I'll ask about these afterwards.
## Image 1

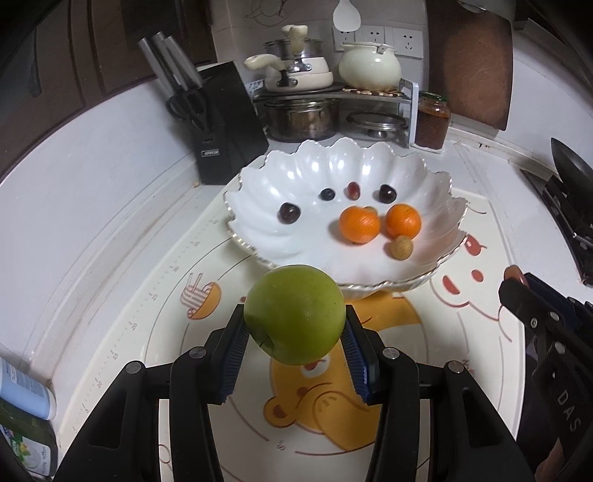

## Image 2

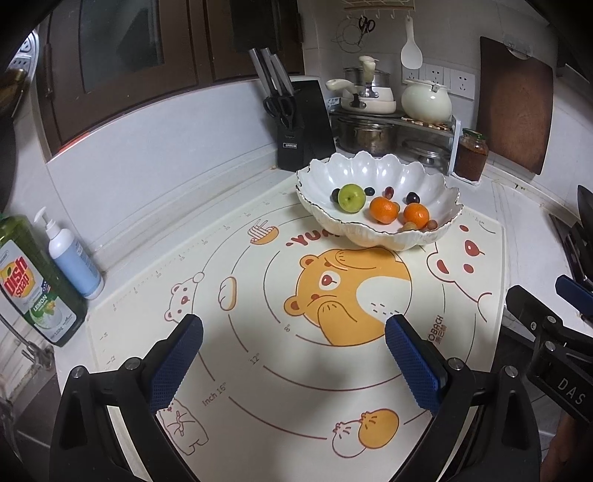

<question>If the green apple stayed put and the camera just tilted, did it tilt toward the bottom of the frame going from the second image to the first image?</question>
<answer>No.</answer>
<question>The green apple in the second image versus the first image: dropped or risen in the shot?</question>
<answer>Risen.</answer>
